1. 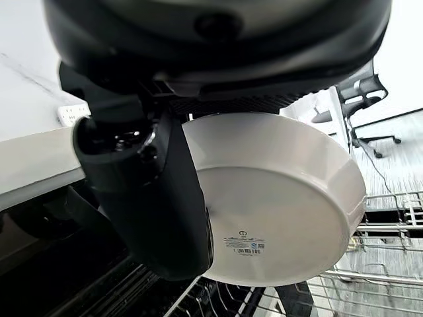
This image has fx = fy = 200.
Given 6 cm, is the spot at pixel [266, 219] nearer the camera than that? nope
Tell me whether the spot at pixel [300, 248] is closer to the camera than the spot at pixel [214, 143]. nope
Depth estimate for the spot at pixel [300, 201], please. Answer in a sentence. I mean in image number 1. The spot at pixel [300, 201] lies at roughly 11.8 cm from the camera.
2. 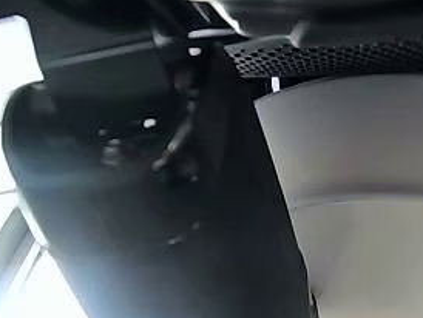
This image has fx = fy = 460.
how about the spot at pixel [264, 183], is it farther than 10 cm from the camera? nope
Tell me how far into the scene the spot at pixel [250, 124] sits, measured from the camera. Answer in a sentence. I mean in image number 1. The camera sees the spot at pixel [250, 124] at a depth of 11.5 cm.
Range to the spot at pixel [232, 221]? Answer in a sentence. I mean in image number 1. The depth at the spot at pixel [232, 221] is 13.4 cm.
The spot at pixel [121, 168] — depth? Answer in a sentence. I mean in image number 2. Looking through the camera, the spot at pixel [121, 168] is about 5.7 cm away.
